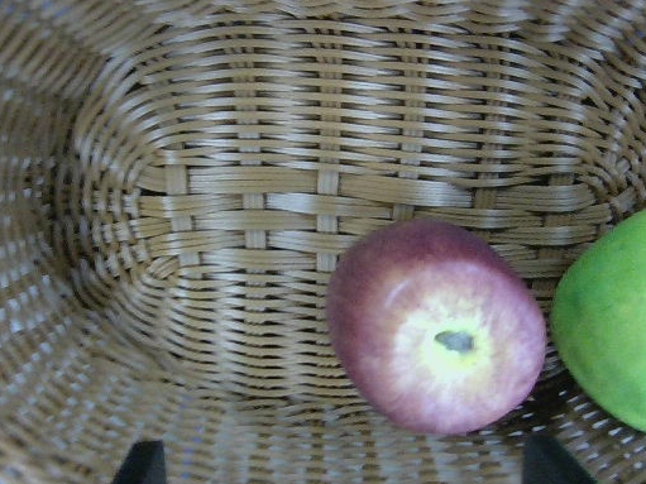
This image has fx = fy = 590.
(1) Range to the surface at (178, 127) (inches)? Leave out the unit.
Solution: 8.9
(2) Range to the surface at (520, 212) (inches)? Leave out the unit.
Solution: 9.6
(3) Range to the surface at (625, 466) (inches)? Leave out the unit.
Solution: 9.1
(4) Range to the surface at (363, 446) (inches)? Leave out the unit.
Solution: 9.8
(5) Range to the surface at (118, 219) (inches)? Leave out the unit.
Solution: 9.3
